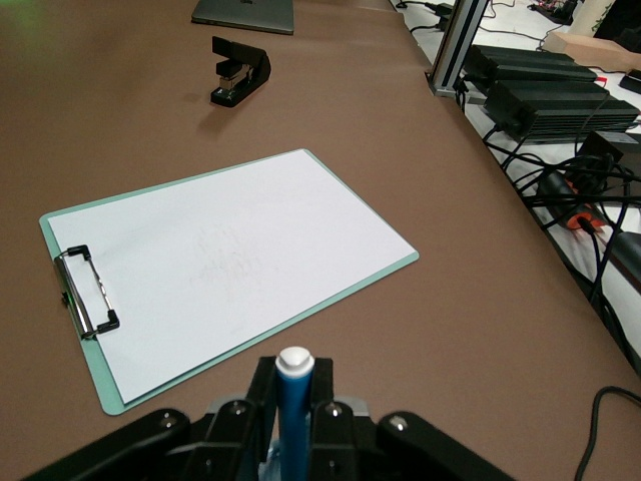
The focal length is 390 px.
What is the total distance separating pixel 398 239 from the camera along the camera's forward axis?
1.379 feet

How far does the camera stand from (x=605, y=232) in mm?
489

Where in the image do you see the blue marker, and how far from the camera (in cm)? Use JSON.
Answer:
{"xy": [292, 406], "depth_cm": 14.7}

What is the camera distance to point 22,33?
63.3cm

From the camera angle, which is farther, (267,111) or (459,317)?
(267,111)

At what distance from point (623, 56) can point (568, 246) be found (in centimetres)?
88.6

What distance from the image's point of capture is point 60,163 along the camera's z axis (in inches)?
16.73

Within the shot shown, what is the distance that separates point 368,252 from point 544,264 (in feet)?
0.675

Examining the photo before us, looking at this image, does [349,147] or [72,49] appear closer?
[349,147]

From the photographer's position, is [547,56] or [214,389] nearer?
[214,389]

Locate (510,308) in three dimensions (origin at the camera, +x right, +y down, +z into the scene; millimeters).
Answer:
(184, 65, 379)

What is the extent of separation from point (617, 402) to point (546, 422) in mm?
77

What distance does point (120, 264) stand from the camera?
1.116 feet

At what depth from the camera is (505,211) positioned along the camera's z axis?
49.3 cm

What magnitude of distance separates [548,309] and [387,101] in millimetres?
435

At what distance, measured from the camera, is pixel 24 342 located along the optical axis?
281 mm

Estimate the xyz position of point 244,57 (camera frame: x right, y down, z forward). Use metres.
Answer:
(-0.114, -0.269, 0.562)

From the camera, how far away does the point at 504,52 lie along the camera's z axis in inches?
31.72
